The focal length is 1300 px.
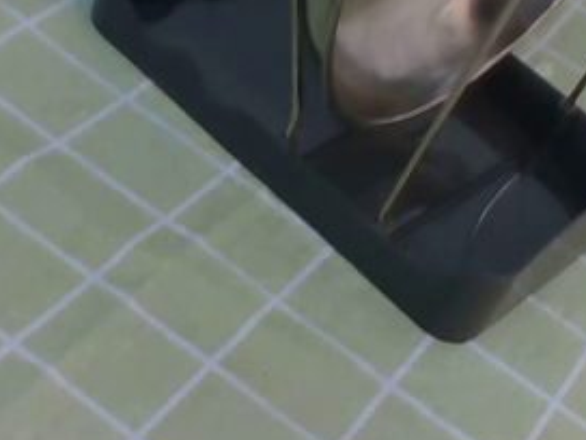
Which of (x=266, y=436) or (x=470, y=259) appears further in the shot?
(x=470, y=259)

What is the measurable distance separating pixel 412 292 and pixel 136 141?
4.41 inches

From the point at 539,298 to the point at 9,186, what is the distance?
0.195 m

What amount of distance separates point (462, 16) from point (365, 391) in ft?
0.483

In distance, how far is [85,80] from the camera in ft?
1.573

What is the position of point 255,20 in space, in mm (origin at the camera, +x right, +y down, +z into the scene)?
(-15, -81, 539)

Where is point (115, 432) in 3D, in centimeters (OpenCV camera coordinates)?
(-5.2, 6.2, 37.8)

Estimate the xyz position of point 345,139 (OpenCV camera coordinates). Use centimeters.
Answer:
(2.0, -3.1, 50.5)

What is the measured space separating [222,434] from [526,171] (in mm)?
201

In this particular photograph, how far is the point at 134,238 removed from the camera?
434 mm

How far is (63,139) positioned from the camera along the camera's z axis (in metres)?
0.455

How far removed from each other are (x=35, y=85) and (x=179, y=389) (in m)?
0.135

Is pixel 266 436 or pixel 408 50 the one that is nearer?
pixel 266 436

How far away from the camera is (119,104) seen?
0.477 meters

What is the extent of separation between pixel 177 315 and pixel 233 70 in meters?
0.131

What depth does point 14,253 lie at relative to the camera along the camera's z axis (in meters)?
0.412

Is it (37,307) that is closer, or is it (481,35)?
(37,307)

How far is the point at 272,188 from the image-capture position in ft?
1.549

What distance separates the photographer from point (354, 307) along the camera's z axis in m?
0.446

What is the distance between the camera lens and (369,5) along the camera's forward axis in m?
0.442

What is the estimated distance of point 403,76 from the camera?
475 mm
